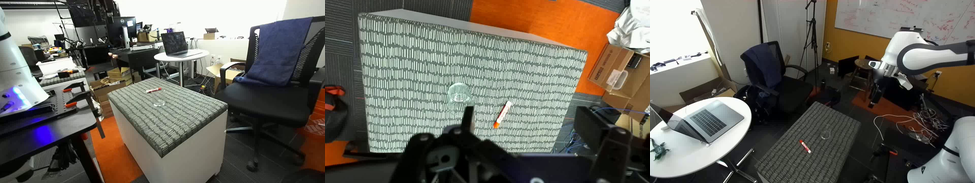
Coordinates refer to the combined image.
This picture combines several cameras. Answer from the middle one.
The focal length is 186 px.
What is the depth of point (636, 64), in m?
1.188
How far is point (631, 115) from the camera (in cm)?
120.4
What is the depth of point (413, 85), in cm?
60.8
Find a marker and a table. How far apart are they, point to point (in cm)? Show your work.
Marker: at (503, 113), depth ≈ 70.1 cm
Table: at (487, 76), depth ≈ 64.0 cm
Gap in the image plane ≈ 14.8 cm
Depth gap = 70.1 - 64.0 = 6.1 cm
Distance = √(gap in the image plane² + depth gap²) = √(14.8² + 6.1²) = 16.0 cm
